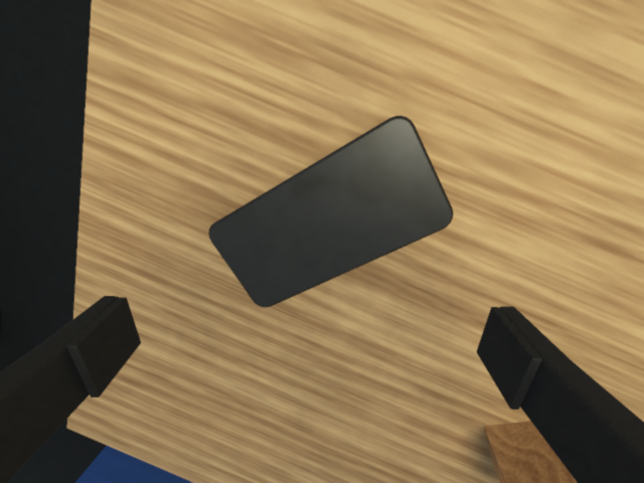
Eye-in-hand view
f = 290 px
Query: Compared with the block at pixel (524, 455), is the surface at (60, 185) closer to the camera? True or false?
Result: False
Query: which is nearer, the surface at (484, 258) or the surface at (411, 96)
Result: The surface at (411, 96)
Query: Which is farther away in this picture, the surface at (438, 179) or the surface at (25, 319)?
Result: The surface at (25, 319)
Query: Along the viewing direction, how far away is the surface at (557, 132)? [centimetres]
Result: Around 15.5 centimetres
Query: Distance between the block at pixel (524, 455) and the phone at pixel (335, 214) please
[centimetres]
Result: Around 21.3 centimetres
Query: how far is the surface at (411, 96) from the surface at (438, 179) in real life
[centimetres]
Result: Around 4.8 centimetres
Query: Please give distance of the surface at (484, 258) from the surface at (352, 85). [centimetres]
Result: Around 13.2 centimetres
